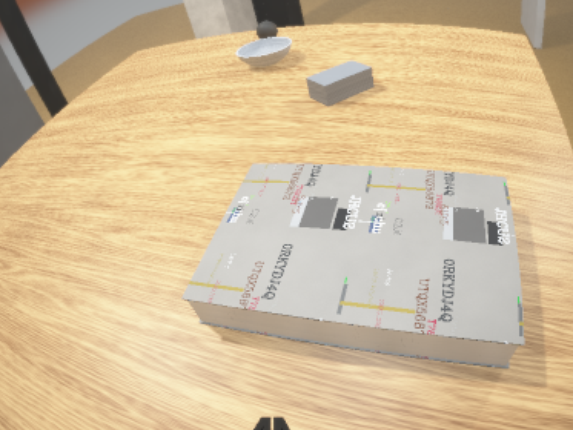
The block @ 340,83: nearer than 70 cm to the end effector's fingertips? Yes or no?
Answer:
yes
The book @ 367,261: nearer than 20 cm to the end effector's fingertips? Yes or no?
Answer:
yes
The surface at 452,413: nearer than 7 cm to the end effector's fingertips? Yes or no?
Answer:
no
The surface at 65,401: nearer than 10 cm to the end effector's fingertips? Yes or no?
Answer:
no
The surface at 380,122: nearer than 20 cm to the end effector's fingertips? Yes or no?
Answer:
no
